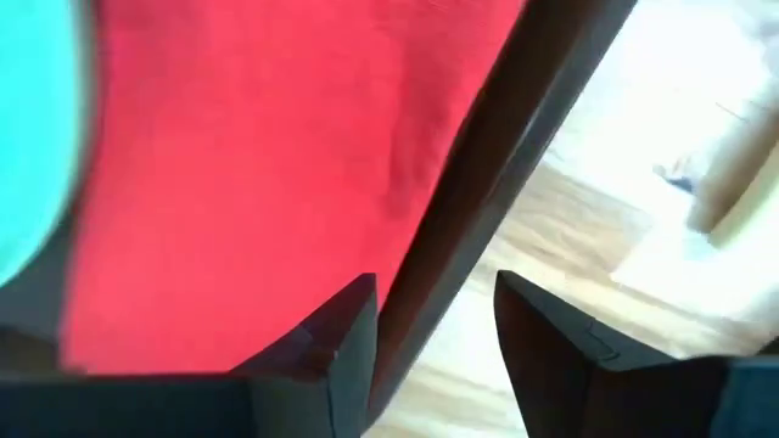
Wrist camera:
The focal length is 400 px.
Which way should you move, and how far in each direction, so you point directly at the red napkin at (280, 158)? left 5.3 cm / up 2.7 cm
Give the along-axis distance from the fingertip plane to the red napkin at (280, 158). approximately 4.6 cm
